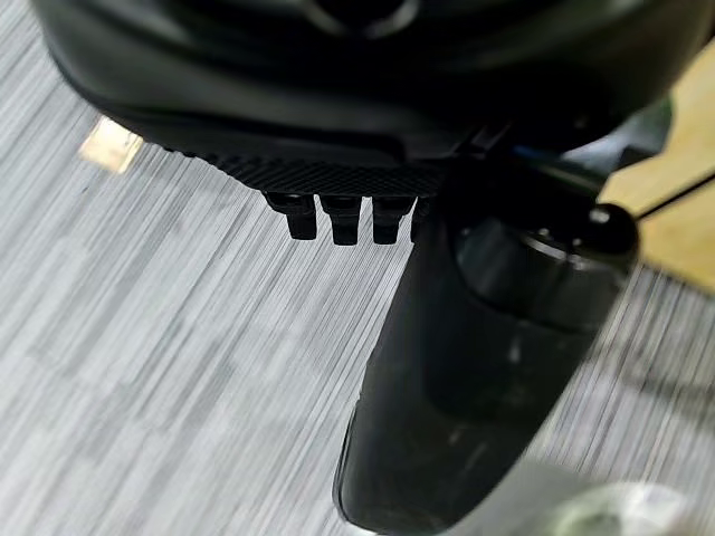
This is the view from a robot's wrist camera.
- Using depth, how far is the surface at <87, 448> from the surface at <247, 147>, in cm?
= 79.3
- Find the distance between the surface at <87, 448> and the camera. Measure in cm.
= 59.6
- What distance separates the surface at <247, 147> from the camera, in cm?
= 5.8
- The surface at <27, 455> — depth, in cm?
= 59.8
